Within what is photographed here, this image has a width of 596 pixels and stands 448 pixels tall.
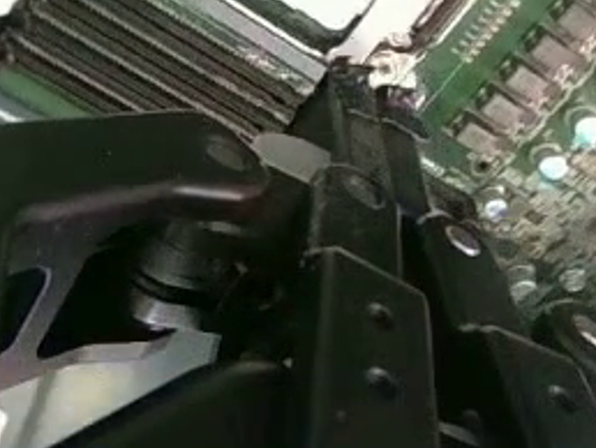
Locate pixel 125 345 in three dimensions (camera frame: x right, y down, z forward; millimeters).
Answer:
(-20, 14, 106)

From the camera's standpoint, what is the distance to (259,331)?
0.11m

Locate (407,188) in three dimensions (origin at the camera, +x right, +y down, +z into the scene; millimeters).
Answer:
(16, -5, 136)

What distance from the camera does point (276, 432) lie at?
8.0cm

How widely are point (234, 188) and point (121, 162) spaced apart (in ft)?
0.05

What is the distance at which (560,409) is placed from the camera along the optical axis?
9.2 cm

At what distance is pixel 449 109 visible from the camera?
0.26 meters

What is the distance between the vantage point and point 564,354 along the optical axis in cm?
11.2

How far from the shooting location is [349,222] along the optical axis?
114 millimetres

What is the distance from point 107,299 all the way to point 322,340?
0.03 metres

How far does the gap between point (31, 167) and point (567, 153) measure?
0.655 ft

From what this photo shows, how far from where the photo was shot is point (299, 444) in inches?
2.92

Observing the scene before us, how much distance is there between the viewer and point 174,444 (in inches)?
2.96

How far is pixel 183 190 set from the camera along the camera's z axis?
4.02 inches

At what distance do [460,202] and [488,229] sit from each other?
18mm

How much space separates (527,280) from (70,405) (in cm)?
15.5

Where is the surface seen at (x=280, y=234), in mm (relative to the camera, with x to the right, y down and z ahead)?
(-2, 1, 115)
